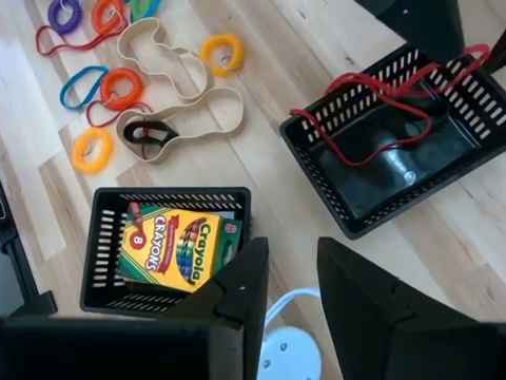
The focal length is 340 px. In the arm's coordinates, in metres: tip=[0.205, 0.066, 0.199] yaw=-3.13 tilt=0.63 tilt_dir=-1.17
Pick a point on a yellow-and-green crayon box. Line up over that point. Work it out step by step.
Yellow-and-green crayon box: at (179, 242)
Where the gripper would land: (335, 261)
Error right in the image: about -0.137 m
Error up in the image: about 0.018 m
Image right, in the arm's axes = (cos(yaw), sin(yaw)) = (cos(-3.13), sin(-3.13)) = (-1.000, -0.012)
Image up, in the arm's axes = (-sin(yaw), cos(yaw)) = (0.012, -1.000)
Move = error right * image right + error up * image up = -0.137 * (-1.000, -0.012) + 0.018 * (0.012, -1.000) = (0.137, -0.016) m
New position = tip + move = (0.205, 0.066) + (0.137, -0.016) = (0.342, 0.050) m
Length of the move = sqrt(0.137^2 + (-0.016)^2) = 0.138 m
Lined up before moving (within 0.02 m)? 0.138 >= 0.02, so no
